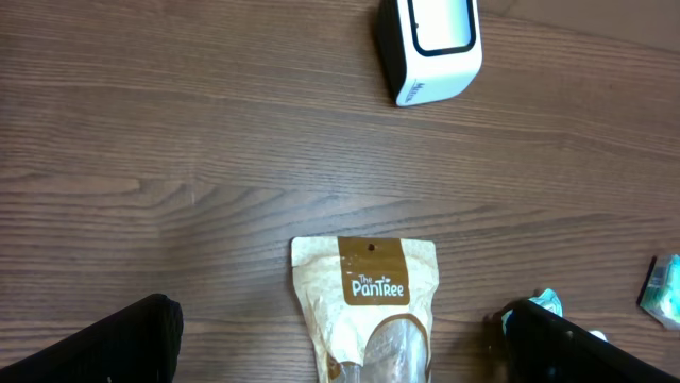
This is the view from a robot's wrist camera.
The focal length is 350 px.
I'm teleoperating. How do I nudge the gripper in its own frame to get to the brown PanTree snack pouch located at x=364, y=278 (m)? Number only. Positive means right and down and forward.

0.021, 0.136, 0.178

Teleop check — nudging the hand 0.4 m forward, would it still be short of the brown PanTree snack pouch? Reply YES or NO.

NO

